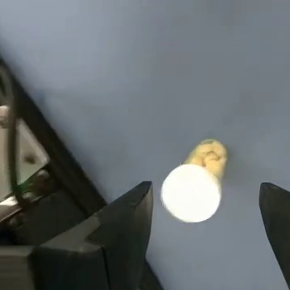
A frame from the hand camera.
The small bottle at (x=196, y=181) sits 11.2 cm from the camera.
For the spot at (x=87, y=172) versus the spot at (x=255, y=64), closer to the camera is the spot at (x=255, y=64).
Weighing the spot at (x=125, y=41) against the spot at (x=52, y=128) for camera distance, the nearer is the spot at (x=125, y=41).
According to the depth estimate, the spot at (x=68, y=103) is 20.0 cm from the camera.
